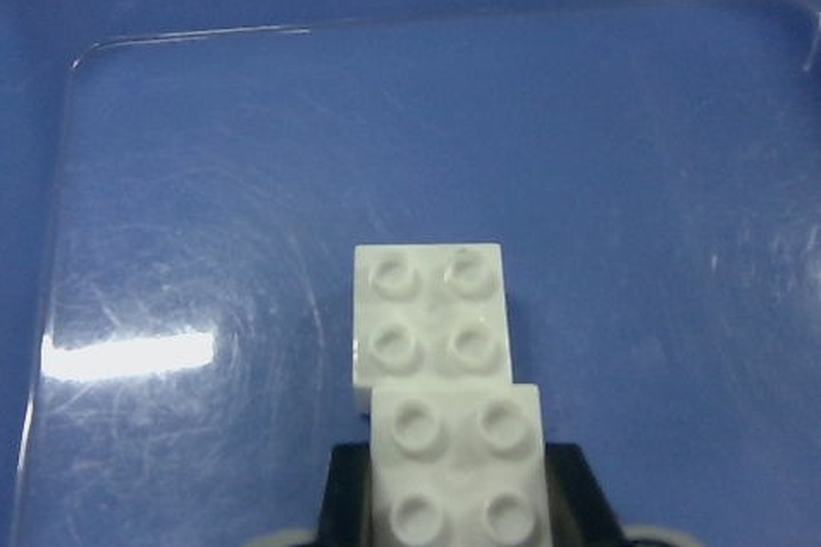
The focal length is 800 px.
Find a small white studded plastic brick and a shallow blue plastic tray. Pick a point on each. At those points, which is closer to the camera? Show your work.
Small white studded plastic brick: at (456, 453), depth ≈ 14.9 cm
Shallow blue plastic tray: at (660, 83), depth ≈ 22.5 cm
Compare the depths: 14.9 < 22.5
Closer: small white studded plastic brick
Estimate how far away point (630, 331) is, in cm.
18.7
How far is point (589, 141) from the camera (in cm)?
21.4
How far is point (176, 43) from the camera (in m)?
0.231
